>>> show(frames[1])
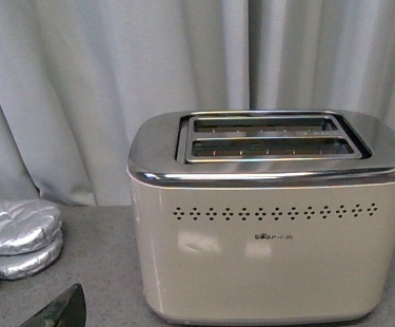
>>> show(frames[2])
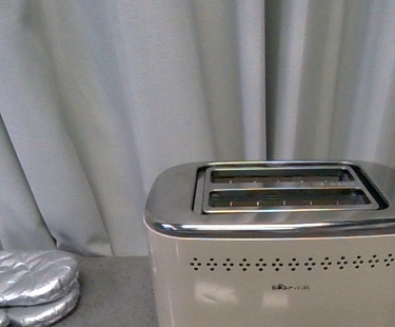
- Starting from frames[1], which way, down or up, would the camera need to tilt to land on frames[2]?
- Up.
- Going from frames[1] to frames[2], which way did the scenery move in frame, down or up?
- Down.
